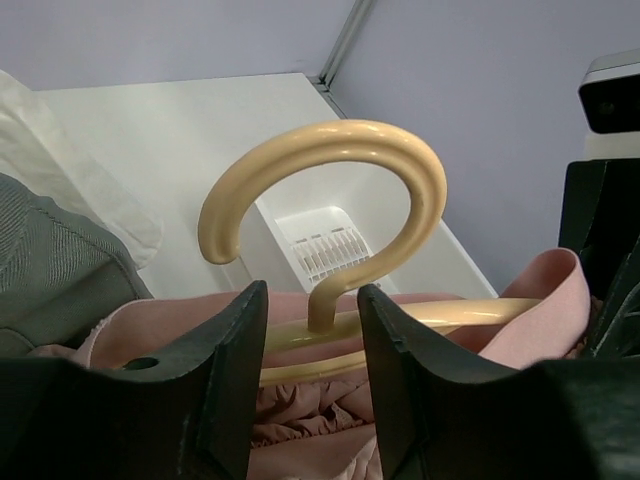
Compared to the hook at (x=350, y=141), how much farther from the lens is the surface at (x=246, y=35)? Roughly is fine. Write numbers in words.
six hundred eighty-five millimetres

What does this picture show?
A black gripper is positioned around a glossy tan hanger with a curved hook, which lies among pink fabric, with grey fabric and a white surface behind.

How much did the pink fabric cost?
Can't tell from the photo

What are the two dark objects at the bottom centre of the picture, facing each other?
Gripper fingers

